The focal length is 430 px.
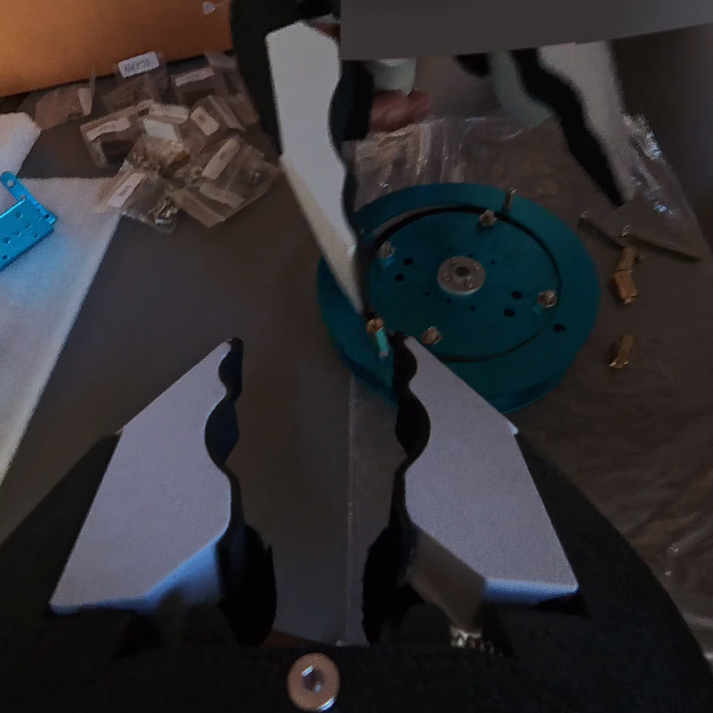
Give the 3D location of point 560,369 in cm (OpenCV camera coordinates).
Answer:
(7.8, 0.6, 17.4)

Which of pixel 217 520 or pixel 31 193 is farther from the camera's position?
pixel 31 193

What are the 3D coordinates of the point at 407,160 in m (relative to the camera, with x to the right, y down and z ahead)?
(0.029, -0.119, 0.276)

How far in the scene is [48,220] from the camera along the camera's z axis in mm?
259

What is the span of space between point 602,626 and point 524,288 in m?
0.153

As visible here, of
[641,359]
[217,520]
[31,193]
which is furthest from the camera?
[31,193]

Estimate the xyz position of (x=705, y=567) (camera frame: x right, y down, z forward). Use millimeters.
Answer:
(121, 75, 158)

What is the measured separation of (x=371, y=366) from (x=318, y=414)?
3.6 centimetres

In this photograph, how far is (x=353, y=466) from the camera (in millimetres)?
180

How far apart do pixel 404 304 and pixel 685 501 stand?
0.427ft

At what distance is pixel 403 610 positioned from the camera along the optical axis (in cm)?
15.1

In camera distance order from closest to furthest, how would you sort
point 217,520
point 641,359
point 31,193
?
point 217,520, point 641,359, point 31,193

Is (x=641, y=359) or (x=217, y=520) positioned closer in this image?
(x=217, y=520)

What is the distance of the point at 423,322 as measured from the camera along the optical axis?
0.186 m

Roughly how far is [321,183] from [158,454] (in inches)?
4.47

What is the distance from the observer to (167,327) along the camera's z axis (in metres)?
0.220

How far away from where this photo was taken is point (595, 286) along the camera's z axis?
192 mm

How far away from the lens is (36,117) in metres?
0.324

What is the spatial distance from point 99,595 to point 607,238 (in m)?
0.262

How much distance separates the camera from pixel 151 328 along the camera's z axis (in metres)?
0.220

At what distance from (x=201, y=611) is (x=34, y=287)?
251mm

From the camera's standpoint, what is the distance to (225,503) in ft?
0.240
